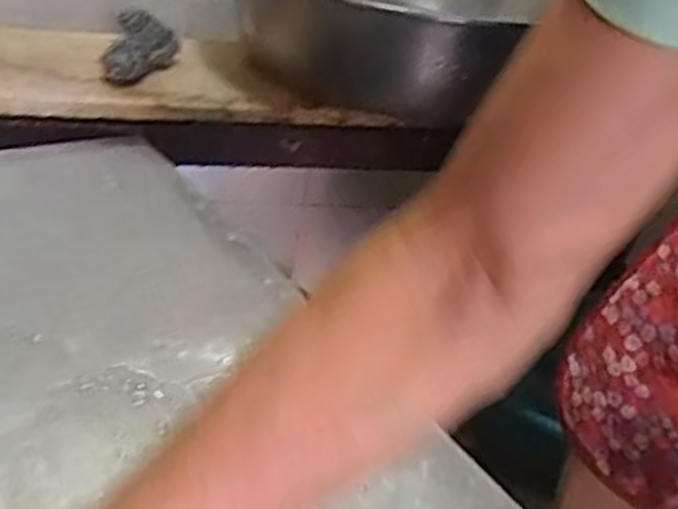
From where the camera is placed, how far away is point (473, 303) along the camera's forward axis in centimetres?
28.8

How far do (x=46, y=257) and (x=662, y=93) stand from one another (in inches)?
16.12

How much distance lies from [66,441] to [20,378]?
52 mm

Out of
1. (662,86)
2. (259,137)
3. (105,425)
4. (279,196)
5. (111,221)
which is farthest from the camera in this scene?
(279,196)

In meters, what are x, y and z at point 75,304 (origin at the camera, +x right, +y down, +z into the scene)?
(-0.168, 0.032, 0.492)

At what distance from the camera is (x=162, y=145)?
2.331 feet

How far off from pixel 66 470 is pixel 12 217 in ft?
0.793

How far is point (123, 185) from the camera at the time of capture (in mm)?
628

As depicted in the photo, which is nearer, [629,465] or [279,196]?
[629,465]

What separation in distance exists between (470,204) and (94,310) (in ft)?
0.994

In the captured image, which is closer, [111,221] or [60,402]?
[60,402]

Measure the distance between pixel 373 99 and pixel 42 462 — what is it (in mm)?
503

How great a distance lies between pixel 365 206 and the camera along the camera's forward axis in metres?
1.246

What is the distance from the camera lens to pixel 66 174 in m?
0.617

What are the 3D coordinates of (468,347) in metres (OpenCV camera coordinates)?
(0.044, 0.033, 0.292)

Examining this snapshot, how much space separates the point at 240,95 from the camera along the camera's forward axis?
2.426 ft

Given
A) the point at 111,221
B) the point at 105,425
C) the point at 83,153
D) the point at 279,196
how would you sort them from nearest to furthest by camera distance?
the point at 105,425 < the point at 111,221 < the point at 83,153 < the point at 279,196

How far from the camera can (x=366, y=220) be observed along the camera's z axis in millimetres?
1253

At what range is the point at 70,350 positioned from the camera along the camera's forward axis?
17.79 inches

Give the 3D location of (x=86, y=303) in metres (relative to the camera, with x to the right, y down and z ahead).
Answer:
(-0.163, 0.032, 0.497)

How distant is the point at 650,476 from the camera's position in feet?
1.660

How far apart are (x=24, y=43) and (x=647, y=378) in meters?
0.612

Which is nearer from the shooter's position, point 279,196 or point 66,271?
point 66,271
